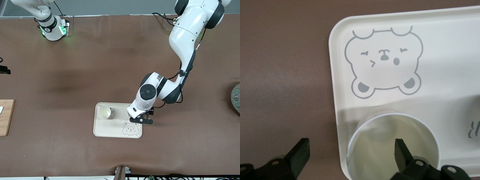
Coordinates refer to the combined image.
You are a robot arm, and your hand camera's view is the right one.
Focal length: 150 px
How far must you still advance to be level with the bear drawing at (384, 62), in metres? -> ~0.038 m.
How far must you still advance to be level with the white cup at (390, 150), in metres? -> ~0.029 m.
